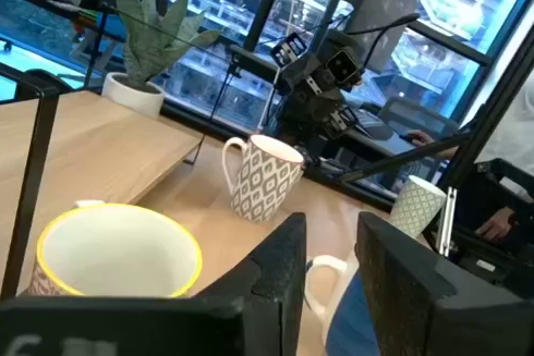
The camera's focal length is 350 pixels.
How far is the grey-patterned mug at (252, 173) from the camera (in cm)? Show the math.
True size ≈ 11.9 cm
Edge pixels: (230, 205), (277, 140)
Size in the image = √((277 − 230)² + (205 − 140)²) = 80 px
Distance from the camera = focal length × true size / size in the image = 350 × 11.9 / 80 = 52.1 cm
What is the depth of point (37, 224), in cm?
28.5
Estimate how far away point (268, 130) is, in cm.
82.9
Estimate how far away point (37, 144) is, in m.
0.166
